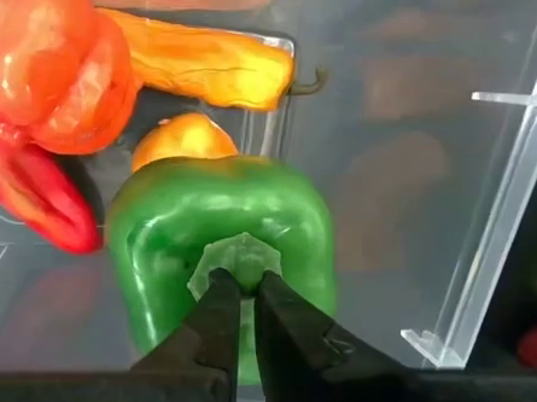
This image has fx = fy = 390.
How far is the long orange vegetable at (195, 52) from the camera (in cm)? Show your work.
True span: about 3.5 cm
Opposite edges: (189, 96), (200, 28)
Span in the image = sqrt((200 - 189)^2 + (96 - 28)^2) = 69 px
Distance = focal length * true span / span in the image = 390 * 3.5 / 69 = 19.8 cm
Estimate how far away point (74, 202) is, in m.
0.215
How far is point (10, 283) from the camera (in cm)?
25.7
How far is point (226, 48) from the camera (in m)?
0.200
